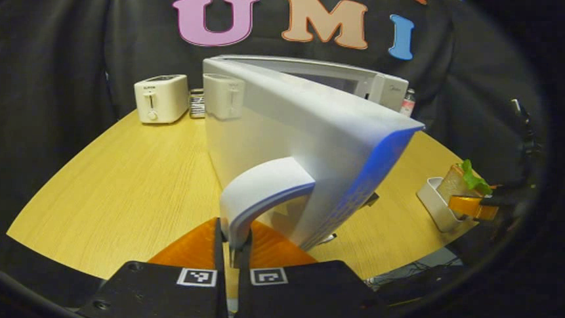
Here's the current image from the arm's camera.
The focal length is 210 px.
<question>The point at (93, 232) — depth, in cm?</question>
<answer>18.6 cm</answer>
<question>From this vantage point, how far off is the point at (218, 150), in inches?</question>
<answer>11.6 in</answer>
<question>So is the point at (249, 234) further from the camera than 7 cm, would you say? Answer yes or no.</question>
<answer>yes</answer>
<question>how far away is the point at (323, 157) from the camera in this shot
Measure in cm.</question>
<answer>9.6 cm</answer>
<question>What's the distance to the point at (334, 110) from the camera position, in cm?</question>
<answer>8.8 cm</answer>
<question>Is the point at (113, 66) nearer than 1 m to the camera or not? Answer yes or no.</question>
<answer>yes</answer>
